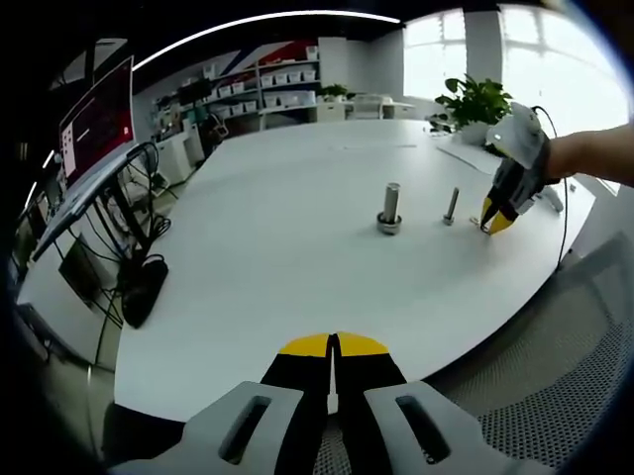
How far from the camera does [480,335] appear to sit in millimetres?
155

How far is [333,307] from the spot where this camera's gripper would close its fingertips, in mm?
80

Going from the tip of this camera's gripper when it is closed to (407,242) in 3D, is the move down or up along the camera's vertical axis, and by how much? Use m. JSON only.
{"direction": "up", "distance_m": 0.048}

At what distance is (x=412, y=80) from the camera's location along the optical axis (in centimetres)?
326.9

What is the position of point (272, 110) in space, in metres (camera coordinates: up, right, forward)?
(1.919, -0.814, 2.565)

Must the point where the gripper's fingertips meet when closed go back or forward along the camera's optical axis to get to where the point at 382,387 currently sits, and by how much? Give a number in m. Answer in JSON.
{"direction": "back", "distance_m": 0.064}

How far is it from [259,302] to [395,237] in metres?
0.19

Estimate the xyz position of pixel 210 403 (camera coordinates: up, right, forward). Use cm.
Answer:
(-14.6, -10.6, 12.2)

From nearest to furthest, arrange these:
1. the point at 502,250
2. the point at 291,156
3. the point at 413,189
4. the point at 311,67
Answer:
the point at 502,250, the point at 413,189, the point at 291,156, the point at 311,67

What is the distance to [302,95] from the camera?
262.6cm

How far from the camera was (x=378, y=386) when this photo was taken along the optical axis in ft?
0.20

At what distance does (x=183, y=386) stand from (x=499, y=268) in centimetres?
40.0

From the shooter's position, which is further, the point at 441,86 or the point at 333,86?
the point at 441,86

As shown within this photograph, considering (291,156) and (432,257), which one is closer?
(432,257)

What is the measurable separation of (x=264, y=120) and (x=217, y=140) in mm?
1375

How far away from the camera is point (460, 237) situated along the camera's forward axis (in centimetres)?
26.8

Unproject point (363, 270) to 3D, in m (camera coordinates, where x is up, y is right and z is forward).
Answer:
(-0.034, 0.040, 0.236)

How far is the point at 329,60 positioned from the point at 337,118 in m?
2.61

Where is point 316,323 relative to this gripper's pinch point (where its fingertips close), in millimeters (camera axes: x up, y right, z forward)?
(-28, -9, 65)

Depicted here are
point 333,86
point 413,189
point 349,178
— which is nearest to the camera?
point 413,189

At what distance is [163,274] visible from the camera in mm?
233

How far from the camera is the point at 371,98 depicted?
2.55 meters

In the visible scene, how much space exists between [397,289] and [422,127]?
43.31 inches

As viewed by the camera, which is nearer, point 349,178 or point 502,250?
point 502,250

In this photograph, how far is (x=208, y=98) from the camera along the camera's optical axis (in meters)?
3.55

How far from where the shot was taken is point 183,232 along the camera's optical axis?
1.053 ft

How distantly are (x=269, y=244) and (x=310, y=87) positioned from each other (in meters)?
5.07
